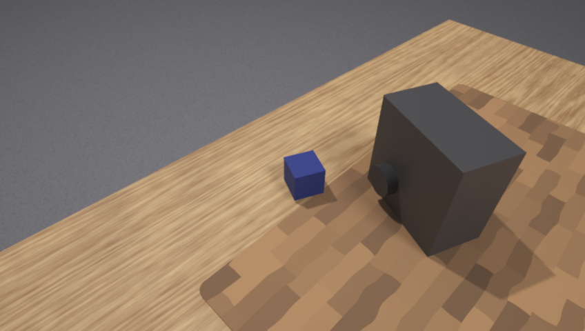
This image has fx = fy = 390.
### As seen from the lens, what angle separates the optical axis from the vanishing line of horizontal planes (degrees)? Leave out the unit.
44

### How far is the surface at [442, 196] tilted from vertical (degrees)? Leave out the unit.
0

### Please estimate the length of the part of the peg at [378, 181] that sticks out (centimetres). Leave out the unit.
1

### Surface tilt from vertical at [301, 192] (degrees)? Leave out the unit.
0

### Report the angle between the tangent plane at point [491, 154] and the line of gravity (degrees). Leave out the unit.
90

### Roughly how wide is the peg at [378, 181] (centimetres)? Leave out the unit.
3

